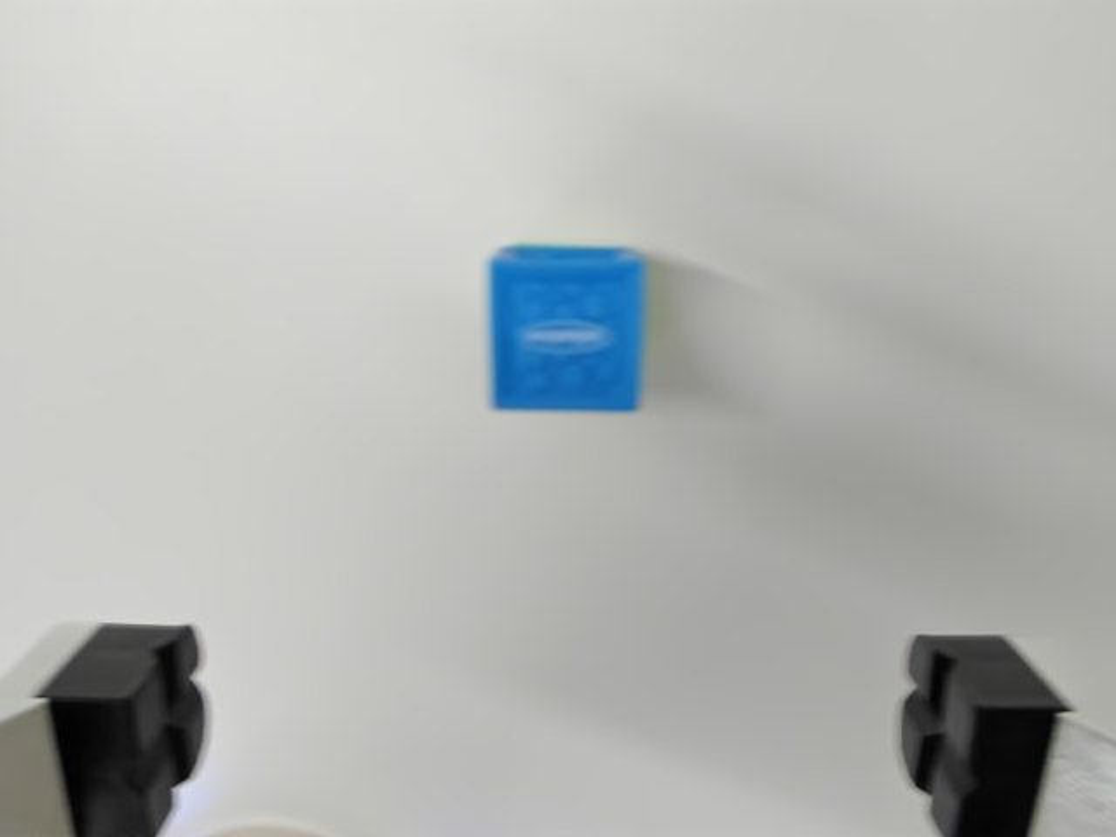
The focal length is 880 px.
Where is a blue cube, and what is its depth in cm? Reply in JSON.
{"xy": [567, 304], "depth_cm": 29.7}
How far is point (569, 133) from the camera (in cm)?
38.2
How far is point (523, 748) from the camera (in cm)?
46.8
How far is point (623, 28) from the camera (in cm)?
37.0
